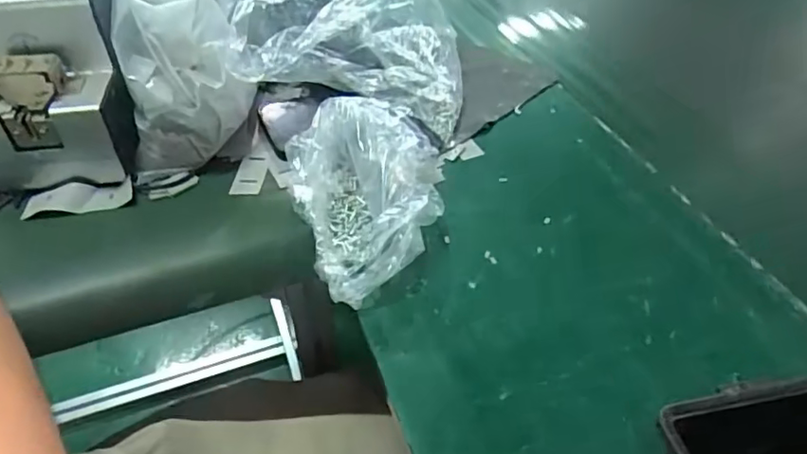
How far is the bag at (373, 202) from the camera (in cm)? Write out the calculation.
Edges: (359, 96), (359, 309)
Actual size ≈ 15.9 cm
Size in pixels = 309 - 96 = 213 px
Focal length ≈ 580 px
Depth = focal length × actual size / size in pixels = 580 × 15.9 / 213 = 43.3 cm
